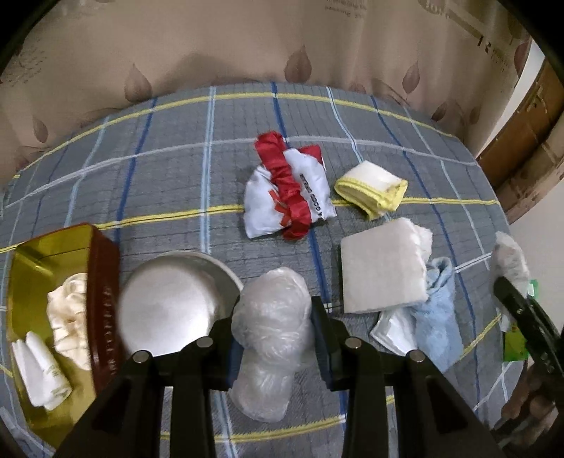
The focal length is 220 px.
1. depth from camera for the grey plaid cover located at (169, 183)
I'd say 22.3 cm.
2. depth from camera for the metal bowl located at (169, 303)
I'd say 13.4 cm.
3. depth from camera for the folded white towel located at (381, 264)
I'd say 16.0 cm.
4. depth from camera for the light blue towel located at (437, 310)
I'd say 14.3 cm.
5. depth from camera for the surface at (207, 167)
I'd say 23.7 cm.
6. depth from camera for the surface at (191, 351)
I'd say 7.1 cm.
